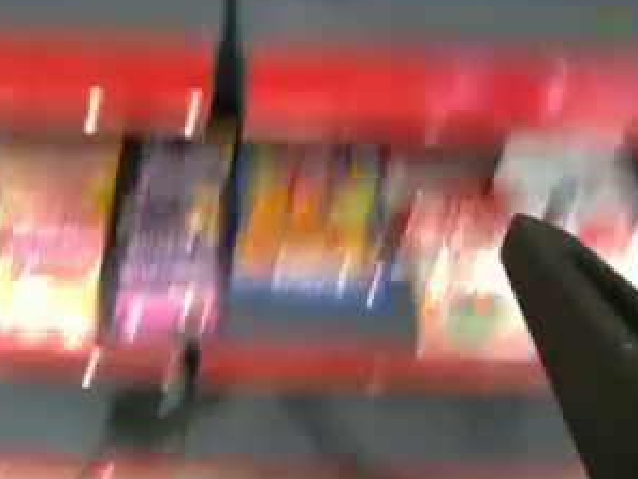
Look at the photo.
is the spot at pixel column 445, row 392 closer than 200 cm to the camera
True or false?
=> True.
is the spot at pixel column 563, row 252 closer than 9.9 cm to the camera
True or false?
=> False.
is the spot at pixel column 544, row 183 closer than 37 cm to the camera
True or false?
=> False.
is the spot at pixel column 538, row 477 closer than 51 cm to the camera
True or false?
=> False.
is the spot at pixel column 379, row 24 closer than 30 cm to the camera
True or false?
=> False.
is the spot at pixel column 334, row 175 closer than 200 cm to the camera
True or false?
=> True.
